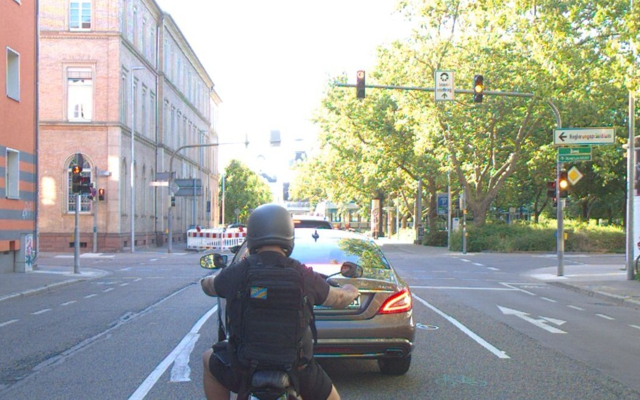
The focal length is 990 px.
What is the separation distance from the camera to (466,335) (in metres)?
13.7

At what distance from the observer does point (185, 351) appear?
39.4ft

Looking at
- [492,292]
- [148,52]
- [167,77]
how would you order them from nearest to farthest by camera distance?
1. [492,292]
2. [148,52]
3. [167,77]

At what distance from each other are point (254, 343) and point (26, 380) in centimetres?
586

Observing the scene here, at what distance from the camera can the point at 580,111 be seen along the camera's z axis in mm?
49907

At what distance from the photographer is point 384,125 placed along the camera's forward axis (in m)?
69.3

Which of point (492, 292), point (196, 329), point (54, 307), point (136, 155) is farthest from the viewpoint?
point (136, 155)

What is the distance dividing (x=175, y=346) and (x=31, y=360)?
6.21 feet

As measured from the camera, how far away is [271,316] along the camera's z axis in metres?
4.87

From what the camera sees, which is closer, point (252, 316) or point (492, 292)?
point (252, 316)

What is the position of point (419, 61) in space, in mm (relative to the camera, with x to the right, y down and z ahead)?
(5290, -7016, 52982)

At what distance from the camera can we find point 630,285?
2439 cm

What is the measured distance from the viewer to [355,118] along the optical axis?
245 ft

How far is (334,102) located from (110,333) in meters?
61.8

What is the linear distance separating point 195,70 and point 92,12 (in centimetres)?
3080

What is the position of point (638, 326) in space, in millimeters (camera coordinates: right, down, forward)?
(5028, 1910, 15625)

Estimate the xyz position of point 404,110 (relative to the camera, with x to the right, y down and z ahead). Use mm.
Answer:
(4955, -4977, 58227)

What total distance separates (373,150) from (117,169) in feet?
97.1

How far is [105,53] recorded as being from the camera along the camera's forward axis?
159ft

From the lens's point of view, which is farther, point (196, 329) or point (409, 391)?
point (196, 329)

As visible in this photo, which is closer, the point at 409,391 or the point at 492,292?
the point at 409,391

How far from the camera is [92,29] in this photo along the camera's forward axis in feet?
159

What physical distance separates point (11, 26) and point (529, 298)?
55.0 ft
